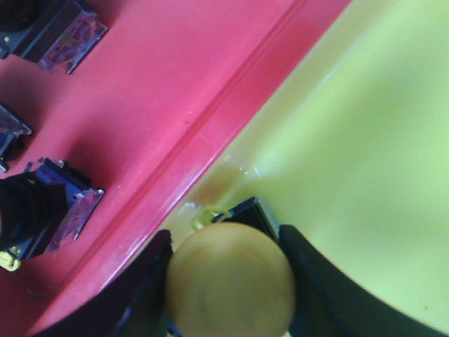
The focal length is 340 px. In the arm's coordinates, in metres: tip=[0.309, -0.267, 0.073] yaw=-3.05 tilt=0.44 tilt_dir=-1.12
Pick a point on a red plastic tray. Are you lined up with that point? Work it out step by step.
Red plastic tray: pixel (179, 74)
Going straight down, the gripper lands at: (231, 255)
Offset right in the image ≈ -0.031 m
Offset up in the image ≈ 0.078 m
Image right, in the arm's axes = (cos(yaw), sin(yaw)) = (cos(-3.05), sin(-3.05)) = (-0.996, -0.091)
Image up, in the arm's axes = (-sin(yaw), cos(yaw)) = (0.091, -0.996)
Move = offset right * image right + offset up * image up = -0.031 * (-0.996, -0.091) + 0.078 * (0.091, -0.996) = (0.038, -0.075) m
New position = tip + move = (0.309, -0.267) + (0.038, -0.075) = (0.347, -0.342) m
Length of the move = sqrt(0.038^2 + (-0.075)^2) = 0.084 m
Lined up (within 0.02 m)? 0.084 >= 0.02, so no
